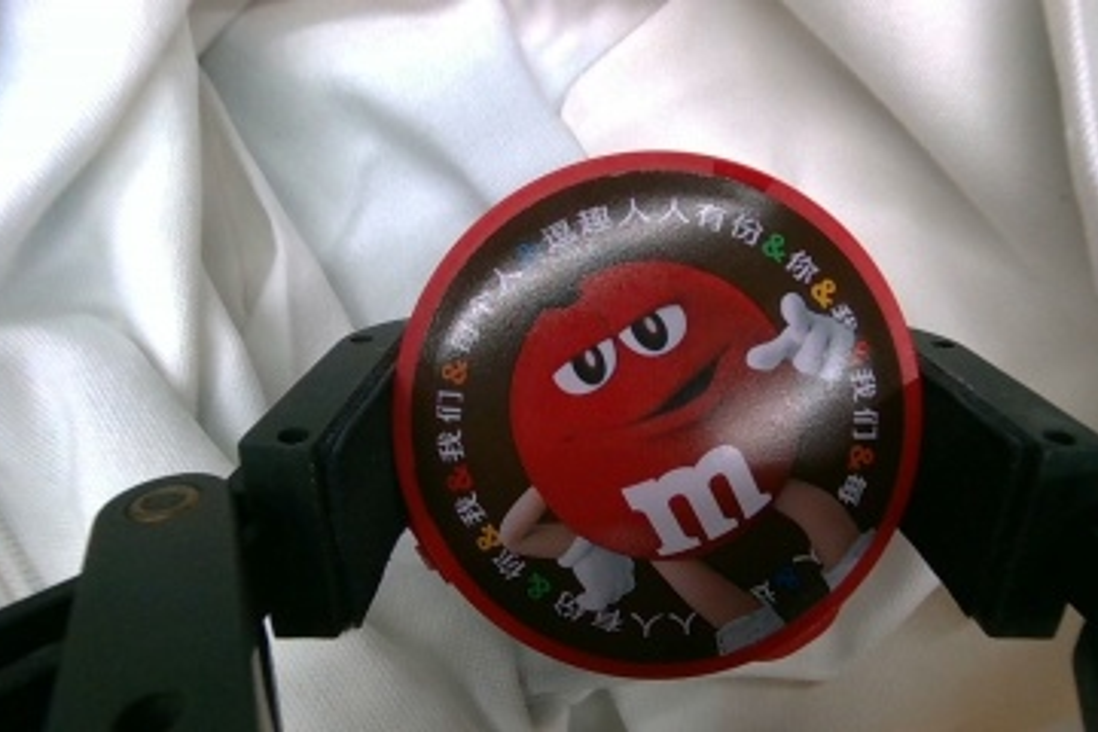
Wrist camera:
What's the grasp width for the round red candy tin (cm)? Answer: 6.2
